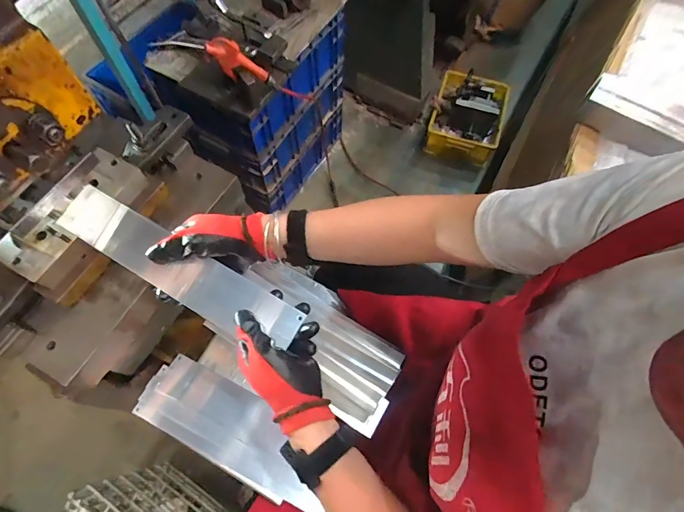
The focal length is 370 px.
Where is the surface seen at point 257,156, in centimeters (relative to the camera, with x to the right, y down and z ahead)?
(-22.8, -27.0, 101.3)

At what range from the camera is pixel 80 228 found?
464mm

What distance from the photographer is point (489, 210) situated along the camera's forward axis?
1.115 ft

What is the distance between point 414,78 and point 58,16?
1.423m

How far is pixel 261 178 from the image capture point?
1.105 metres

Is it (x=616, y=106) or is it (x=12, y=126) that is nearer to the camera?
(x=12, y=126)

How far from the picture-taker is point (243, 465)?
0.548 meters

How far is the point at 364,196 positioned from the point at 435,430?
105.1cm

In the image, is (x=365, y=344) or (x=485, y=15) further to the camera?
(x=485, y=15)

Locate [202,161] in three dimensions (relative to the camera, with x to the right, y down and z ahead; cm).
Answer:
(-21.7, -14.8, 58.1)

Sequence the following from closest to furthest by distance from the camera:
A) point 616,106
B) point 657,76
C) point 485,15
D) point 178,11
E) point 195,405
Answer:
point 195,405 → point 616,106 → point 657,76 → point 178,11 → point 485,15

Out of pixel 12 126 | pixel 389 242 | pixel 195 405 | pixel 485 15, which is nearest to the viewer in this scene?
pixel 12 126

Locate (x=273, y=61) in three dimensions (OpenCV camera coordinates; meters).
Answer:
(-0.158, -0.451, 0.867)

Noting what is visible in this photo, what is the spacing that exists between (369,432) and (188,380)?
11.63 inches

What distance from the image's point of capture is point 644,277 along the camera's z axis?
22.2 centimetres

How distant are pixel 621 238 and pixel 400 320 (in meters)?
0.350

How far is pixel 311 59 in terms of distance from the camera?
39.71 inches

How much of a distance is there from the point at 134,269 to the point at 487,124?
131.8cm

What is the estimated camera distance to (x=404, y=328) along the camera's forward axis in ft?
1.829

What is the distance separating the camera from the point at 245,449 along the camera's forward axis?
21.94 inches

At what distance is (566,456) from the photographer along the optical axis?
22.9 centimetres

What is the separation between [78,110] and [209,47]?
46.7cm

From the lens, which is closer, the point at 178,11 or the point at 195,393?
the point at 195,393
